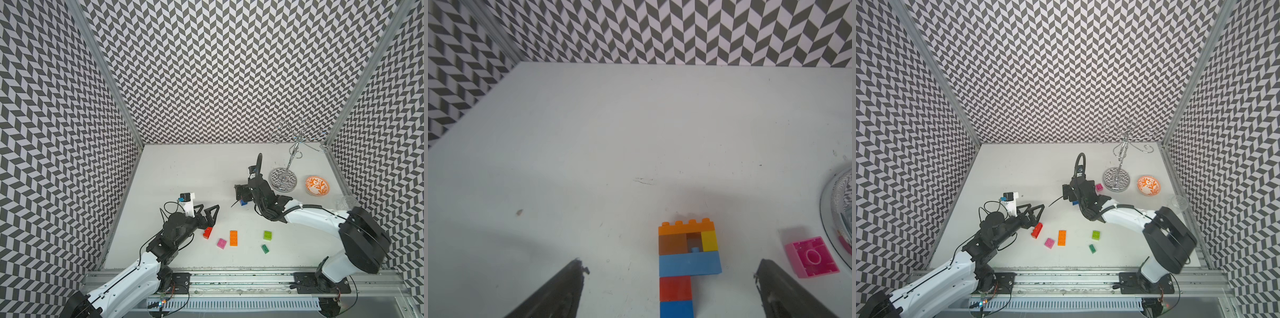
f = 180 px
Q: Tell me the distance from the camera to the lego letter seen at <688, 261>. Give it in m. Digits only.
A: 0.170
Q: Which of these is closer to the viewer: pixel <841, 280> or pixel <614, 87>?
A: pixel <841, 280>
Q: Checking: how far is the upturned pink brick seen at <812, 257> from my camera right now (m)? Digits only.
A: 0.157
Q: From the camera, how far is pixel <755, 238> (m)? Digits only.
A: 0.189
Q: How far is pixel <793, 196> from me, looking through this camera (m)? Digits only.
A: 0.200
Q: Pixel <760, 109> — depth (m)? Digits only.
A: 0.280
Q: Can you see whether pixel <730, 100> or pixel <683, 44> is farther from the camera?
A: pixel <683, 44>
